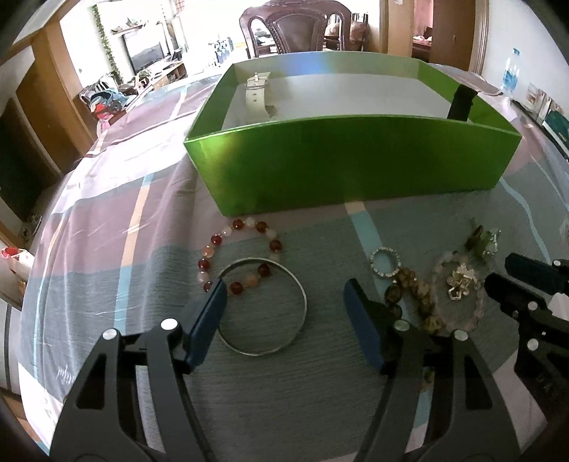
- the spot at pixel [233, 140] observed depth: 0.110 metres.
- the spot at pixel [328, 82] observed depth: 0.252 metres.
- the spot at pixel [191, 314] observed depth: 0.079 metres.
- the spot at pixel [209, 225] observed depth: 0.165 metres.
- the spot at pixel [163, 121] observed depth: 0.316 metres.
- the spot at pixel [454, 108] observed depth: 0.141 metres.
